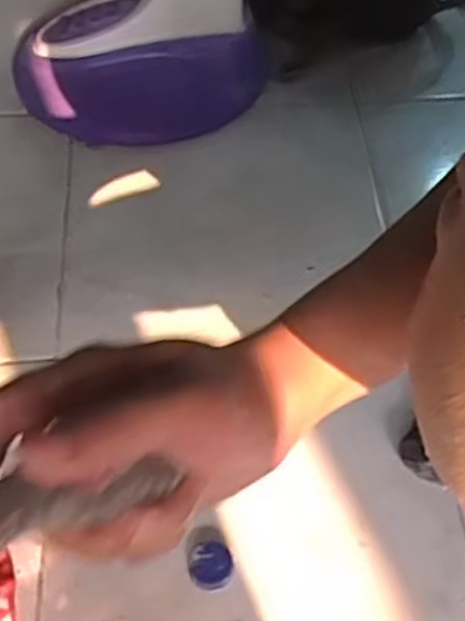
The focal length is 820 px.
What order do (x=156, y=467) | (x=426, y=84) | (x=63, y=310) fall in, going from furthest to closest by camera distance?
(x=426, y=84) > (x=63, y=310) > (x=156, y=467)

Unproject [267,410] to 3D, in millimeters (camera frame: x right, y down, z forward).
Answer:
(15, 40, 341)

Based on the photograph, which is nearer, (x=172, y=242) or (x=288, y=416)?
(x=288, y=416)

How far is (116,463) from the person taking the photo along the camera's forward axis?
0.303 metres

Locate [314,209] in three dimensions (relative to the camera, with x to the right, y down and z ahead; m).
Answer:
(0.080, -0.099, 0.793)

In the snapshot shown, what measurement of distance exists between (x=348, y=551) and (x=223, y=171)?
390 mm

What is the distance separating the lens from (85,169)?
2.639ft

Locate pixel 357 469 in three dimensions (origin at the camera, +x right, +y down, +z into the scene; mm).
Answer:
(93, 117, 621)

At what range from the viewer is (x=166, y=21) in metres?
0.818

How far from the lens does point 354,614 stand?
0.568 meters

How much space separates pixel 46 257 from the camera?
74.2 cm

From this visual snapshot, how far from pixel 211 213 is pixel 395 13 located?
355 mm

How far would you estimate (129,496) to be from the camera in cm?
31.6

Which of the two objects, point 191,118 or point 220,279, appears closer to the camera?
point 220,279

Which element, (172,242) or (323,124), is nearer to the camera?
(172,242)

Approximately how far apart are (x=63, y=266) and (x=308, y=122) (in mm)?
301

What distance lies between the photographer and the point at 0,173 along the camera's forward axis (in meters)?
0.801

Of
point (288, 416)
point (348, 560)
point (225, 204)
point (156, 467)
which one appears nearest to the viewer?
point (156, 467)

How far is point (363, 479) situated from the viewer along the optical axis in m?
0.618

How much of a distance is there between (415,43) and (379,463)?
1.726 ft

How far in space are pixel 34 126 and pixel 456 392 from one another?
0.696m

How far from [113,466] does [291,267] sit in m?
0.455

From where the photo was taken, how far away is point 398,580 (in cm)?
57.9
